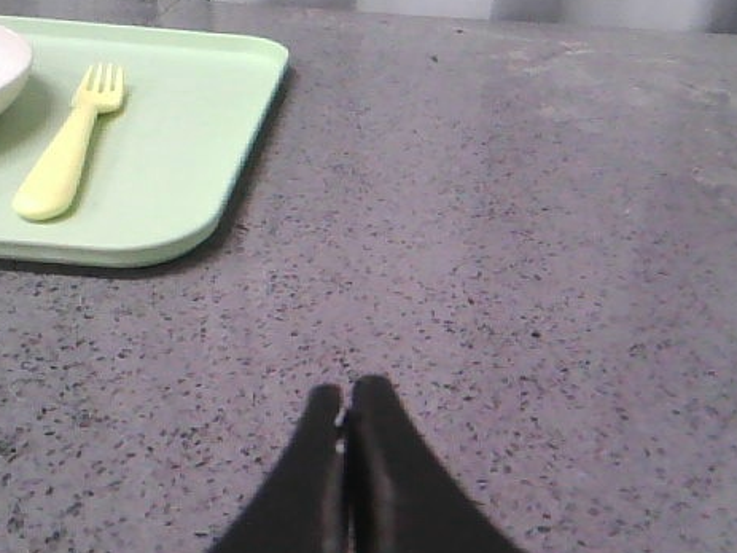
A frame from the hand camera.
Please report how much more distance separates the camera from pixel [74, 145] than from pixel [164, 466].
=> 5.7 in.
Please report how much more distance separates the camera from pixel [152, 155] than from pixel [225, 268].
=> 2.9 in.
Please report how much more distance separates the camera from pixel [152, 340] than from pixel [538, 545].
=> 2.3 in.
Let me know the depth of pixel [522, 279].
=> 11.5 in.
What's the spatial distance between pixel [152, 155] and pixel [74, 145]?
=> 1.4 in.
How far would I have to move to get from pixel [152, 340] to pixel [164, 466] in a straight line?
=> 2.2 in.
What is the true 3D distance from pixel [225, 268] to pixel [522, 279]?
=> 4.4 in.
